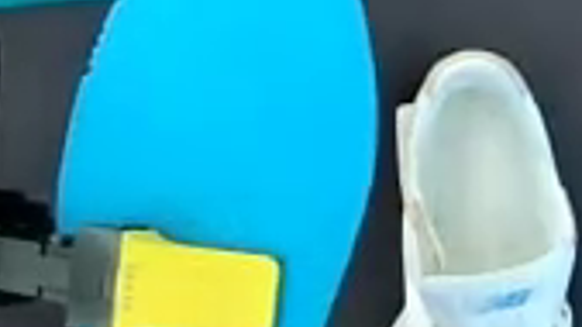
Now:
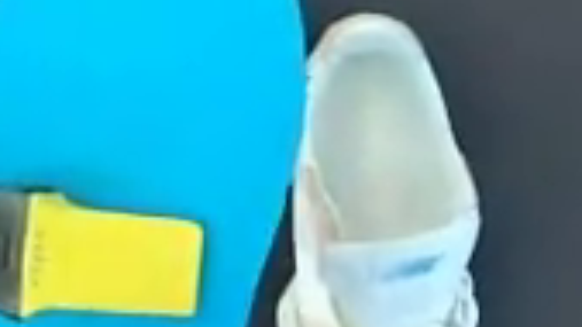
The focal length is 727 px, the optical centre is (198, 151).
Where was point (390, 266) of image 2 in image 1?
[486, 298]
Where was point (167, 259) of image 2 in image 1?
[245, 290]
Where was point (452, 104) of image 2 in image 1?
[556, 137]
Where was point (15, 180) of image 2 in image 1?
[113, 219]
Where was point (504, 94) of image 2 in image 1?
out of view
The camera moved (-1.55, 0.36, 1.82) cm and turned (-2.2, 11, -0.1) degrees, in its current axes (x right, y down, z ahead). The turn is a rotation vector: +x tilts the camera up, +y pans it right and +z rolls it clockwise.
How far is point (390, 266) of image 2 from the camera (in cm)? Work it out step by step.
Same point in image 1: (486, 298)
Lens distortion: too large to triangulate
Depth ~ 30.1 cm
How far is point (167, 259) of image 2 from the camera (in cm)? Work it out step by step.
Same point in image 1: (245, 290)
Lens distortion: small
Corrected for the turn = (245, 290) rotated by (2.2, -11, 0.1) degrees = (105, 262)
Parallax in x = 105 - 167 = -62 px
Pixels from centre = 105 - 198 = -93 px
Depth = (focal length * move right - pixels from centre * move ahead) / parallax = (727 * (-1.55) - (-93) * 1.82) / (-62) = (-1126.85 - (-169.26)) / (-62) = -957.59 / (-62) = 15.4 cm
